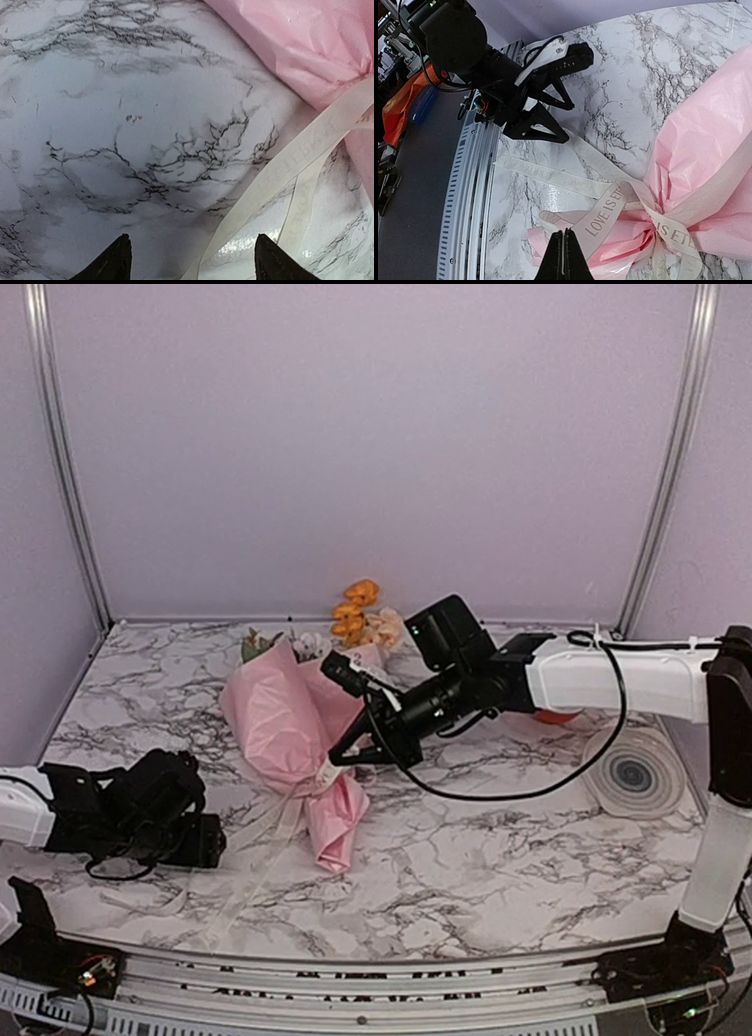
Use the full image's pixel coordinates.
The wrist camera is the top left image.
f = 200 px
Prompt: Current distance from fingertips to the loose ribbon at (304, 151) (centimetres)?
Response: 10.0

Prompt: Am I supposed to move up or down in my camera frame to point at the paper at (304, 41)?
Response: up

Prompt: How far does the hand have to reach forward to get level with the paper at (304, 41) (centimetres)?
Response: 7.7

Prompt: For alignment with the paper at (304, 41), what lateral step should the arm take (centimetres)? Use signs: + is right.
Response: +8.5

